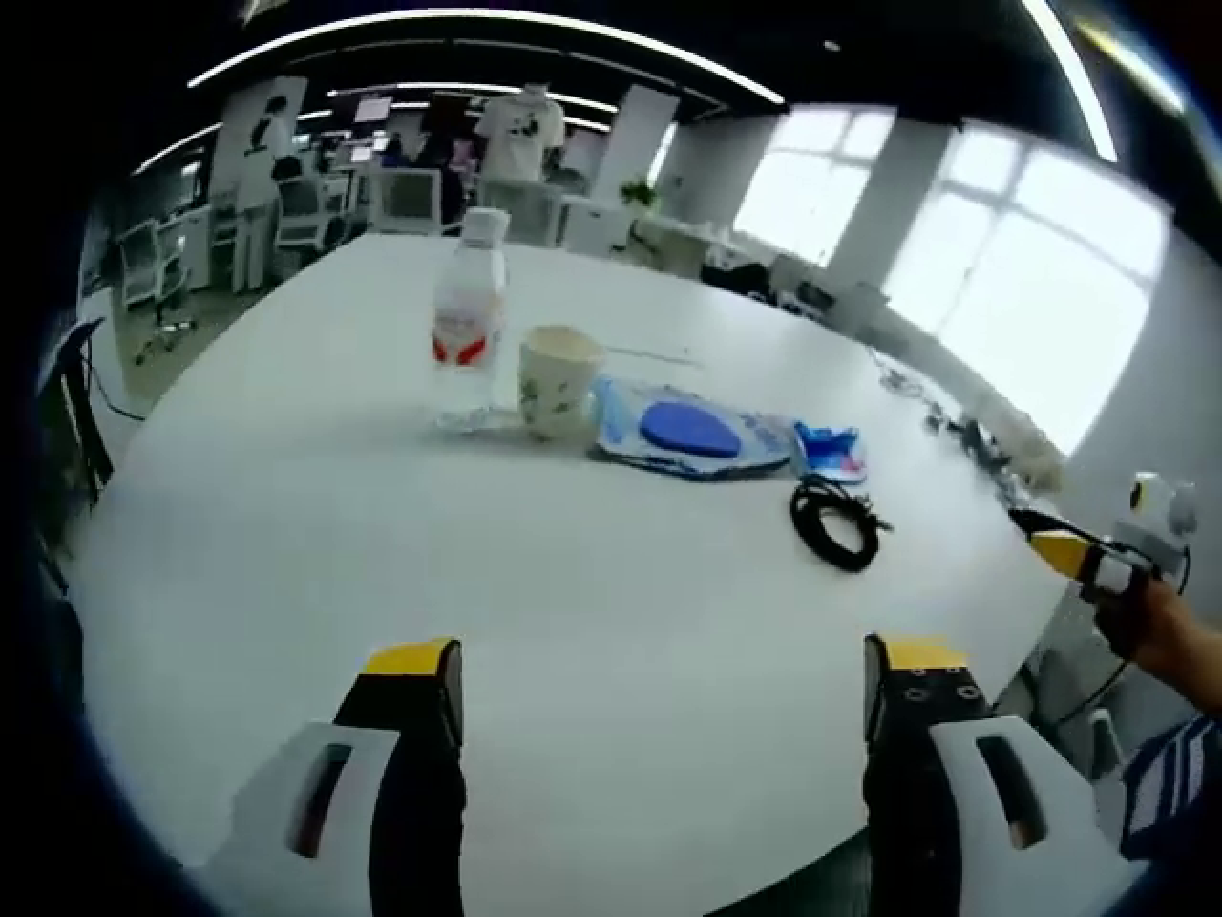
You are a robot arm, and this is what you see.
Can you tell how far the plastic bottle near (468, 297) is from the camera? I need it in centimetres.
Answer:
About 24.0 centimetres from the camera.
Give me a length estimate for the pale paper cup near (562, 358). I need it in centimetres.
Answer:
Looks like 9.7 centimetres.
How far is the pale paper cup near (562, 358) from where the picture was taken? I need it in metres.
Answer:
About 0.291 metres.
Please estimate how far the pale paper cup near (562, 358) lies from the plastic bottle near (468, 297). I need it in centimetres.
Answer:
Around 8.5 centimetres.
